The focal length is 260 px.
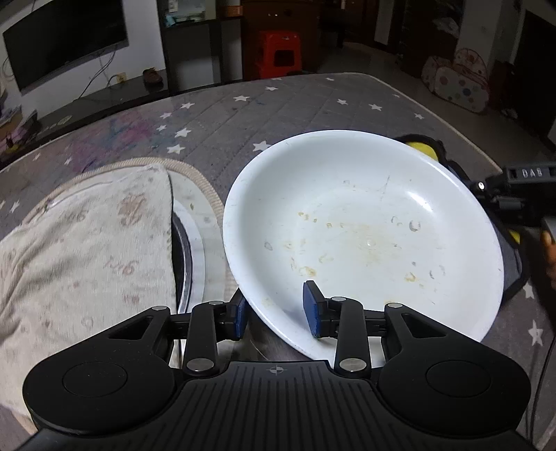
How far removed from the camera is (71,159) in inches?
11.74

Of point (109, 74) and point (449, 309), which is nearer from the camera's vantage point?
point (449, 309)

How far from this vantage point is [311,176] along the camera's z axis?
221 mm

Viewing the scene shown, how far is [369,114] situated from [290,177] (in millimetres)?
255

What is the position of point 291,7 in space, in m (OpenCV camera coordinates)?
(0.129, -1.940, 1.657)

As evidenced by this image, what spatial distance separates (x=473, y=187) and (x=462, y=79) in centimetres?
312.2

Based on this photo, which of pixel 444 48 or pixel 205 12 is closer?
pixel 205 12

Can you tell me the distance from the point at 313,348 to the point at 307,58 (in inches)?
99.18

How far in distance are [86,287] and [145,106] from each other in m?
0.357

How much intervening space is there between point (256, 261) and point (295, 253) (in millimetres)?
38

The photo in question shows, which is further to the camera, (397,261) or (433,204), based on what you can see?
(433,204)

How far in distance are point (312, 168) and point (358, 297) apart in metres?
0.116

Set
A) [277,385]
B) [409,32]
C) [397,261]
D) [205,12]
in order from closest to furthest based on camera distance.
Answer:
[277,385], [397,261], [205,12], [409,32]

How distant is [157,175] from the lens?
10.32 inches

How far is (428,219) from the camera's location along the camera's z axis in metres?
0.203

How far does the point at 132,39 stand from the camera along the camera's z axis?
1.374 meters

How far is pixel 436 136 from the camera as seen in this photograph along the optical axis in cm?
34.8

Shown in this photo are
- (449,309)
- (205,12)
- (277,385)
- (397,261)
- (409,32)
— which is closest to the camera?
(277,385)

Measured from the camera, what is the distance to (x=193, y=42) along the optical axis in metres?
1.543

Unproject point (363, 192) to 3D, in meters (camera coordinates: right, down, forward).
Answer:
(0.078, -0.033, 0.224)

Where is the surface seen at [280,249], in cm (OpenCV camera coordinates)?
(0.3, 1.5, 18.3)

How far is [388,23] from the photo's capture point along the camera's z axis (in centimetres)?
329.9

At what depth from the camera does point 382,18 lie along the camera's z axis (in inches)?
131.60
